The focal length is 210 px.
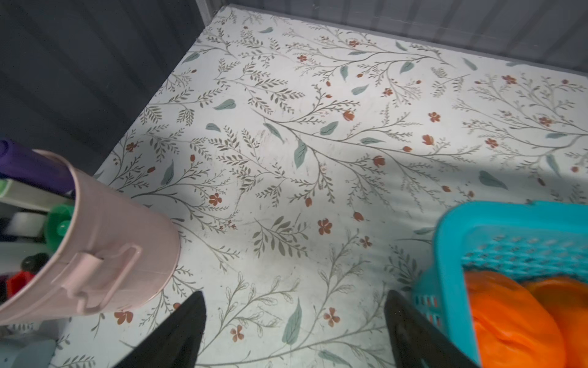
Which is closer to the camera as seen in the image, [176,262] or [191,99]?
[176,262]

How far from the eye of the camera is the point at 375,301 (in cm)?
19.5

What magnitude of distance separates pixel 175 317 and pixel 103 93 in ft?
1.137

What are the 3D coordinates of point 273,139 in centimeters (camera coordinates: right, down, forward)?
(-2.8, -5.4, 27.0)

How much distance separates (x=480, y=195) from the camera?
9.30 inches

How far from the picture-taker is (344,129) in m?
0.275

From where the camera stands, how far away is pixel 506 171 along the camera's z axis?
0.814 feet

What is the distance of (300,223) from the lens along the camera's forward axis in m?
0.225

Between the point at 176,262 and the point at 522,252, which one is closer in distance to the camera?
the point at 522,252

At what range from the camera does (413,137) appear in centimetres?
26.8

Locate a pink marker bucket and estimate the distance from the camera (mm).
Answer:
(121,229), 142 mm

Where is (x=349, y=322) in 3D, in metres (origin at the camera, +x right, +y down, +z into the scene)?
(0.051, 0.119, 0.189)

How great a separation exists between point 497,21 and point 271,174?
0.421 m

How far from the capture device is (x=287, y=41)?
34.8cm

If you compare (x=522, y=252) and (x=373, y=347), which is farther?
(x=373, y=347)

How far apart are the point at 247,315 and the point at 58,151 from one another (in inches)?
11.78

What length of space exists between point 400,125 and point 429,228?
129 mm

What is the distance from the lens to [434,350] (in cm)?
6.3
